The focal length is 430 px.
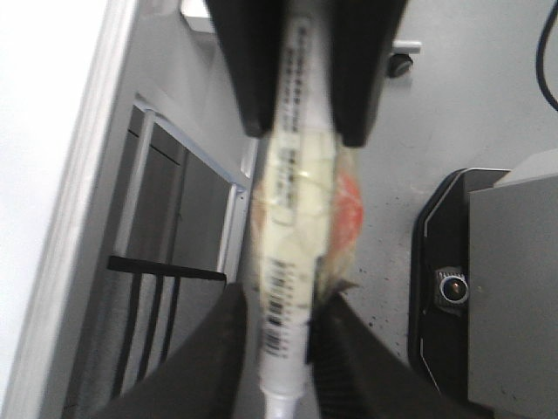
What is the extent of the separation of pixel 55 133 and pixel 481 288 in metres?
0.72

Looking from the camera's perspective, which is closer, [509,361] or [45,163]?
[45,163]

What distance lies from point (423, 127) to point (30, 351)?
99.3 centimetres

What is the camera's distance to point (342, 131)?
9.1 cm

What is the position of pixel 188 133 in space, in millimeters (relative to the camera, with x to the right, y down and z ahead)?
(-96, -61, 453)

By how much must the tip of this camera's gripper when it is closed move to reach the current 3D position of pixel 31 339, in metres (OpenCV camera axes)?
(-0.138, 0.049, 0.127)

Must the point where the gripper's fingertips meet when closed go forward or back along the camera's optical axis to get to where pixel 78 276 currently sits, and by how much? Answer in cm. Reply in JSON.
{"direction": "forward", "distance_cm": 14.9}

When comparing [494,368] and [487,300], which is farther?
[487,300]

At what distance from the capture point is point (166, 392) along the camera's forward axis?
70 mm

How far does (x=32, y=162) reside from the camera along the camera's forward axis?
0.25 meters

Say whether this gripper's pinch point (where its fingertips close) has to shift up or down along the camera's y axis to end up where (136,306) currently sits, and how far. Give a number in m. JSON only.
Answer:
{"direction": "down", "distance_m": 0.071}

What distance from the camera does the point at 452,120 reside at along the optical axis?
1.06 m

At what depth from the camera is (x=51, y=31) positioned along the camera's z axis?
257 mm

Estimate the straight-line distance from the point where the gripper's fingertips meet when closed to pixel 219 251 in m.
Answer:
0.52

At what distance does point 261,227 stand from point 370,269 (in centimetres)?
94.5

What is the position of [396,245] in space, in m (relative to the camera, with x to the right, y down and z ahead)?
(0.273, 0.125, 1.008)

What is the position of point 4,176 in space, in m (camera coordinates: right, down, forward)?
(-0.151, -0.008, 0.238)

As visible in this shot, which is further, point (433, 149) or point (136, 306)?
point (433, 149)

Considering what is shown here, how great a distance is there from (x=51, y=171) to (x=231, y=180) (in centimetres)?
37.4

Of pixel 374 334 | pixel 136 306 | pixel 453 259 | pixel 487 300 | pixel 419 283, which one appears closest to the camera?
pixel 374 334

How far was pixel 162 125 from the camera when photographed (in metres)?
0.42

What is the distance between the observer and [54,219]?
0.25 meters

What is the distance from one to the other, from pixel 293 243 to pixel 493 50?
1182 mm

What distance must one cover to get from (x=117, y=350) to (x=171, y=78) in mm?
253

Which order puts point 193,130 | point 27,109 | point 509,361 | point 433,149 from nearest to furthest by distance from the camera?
1. point 27,109
2. point 193,130
3. point 509,361
4. point 433,149

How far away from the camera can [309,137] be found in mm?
91

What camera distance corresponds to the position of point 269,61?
0.09 metres
